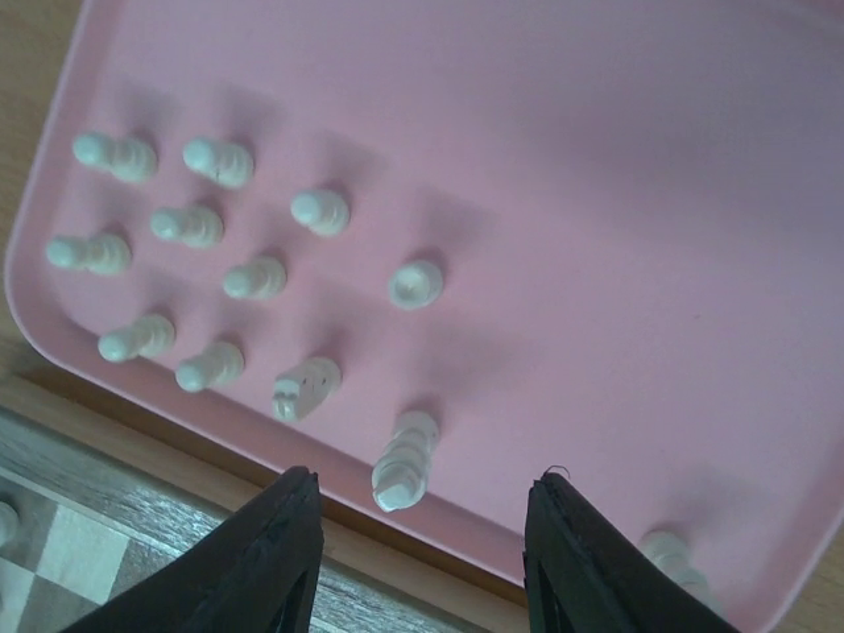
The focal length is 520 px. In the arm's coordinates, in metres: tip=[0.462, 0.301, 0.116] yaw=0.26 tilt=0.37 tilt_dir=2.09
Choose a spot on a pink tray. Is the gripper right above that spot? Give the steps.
Pink tray: pixel (620, 172)
Spot straight below the gripper: (456, 385)
Gap right in the picture ≈ 0.055 m
Gap up in the picture ≈ 0.075 m
Picture right, in the arm's axes = (cos(yaw), sin(yaw)) = (cos(0.26), sin(0.26)) = (0.966, 0.257)
Picture up, in the arm's axes = (-sin(yaw), cos(yaw)) = (-0.257, 0.966)
Move = gap right × picture right + gap up × picture up = 0.055 × (0.966, 0.257) + 0.075 × (-0.257, 0.966) = (0.034, 0.087) m
New position = tip + move = (0.462, 0.301) + (0.034, 0.087) = (0.496, 0.388) m
Distance to move = √(0.034² + 0.087²) = 0.093 m
Lined up (within 0.02 m)? 0.093 ≥ 0.02, so no
